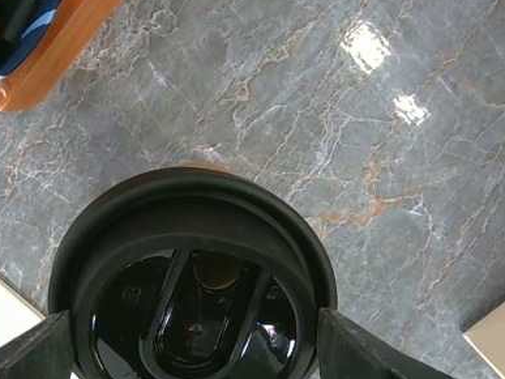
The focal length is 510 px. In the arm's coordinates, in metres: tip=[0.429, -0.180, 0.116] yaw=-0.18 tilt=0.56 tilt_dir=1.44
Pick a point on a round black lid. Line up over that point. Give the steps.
Round black lid: at (193, 316)
Going straight down, the gripper lands at: (195, 323)
Gap right in the image ≈ 0.000 m
Gap up in the image ≈ 0.002 m
Image right, in the arm's axes = (cos(yaw), sin(yaw)) = (cos(-0.18), sin(-0.18)) = (0.984, -0.179)
Image up, in the arm's axes = (-sin(yaw), cos(yaw)) = (0.179, 0.984)
Move = gap right · image right + gap up · image up = 0.000 · (0.984, -0.179) + 0.002 · (0.179, 0.984) = (0.000, 0.002) m
Goal = tip + move = (0.429, -0.180) + (0.000, 0.002) = (0.429, -0.178) m
Length of the move = √(0.000² + 0.002²) = 0.002 m
Lined up already (within 0.02 m)? 0.002 < 0.02, so yes
